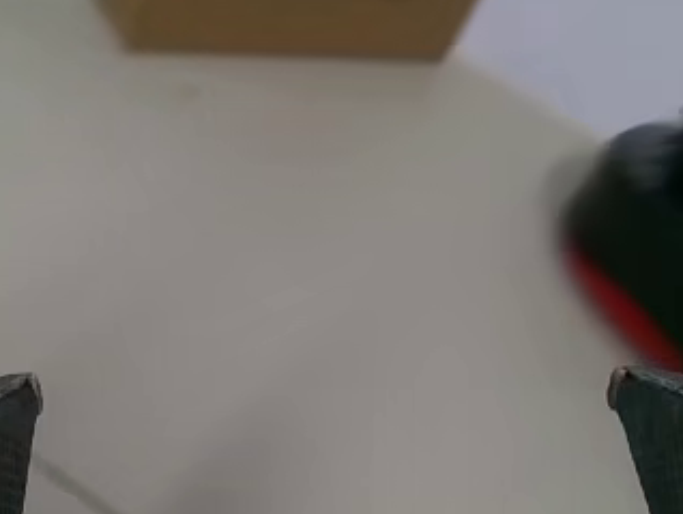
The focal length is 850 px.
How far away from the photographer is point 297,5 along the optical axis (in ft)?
1.47

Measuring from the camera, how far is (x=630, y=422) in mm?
103

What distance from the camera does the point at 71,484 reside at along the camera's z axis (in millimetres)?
238

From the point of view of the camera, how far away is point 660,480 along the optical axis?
0.314ft

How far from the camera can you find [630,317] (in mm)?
418

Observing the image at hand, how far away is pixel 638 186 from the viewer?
1.345ft

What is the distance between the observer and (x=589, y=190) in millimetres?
440

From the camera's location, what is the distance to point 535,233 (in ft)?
1.54
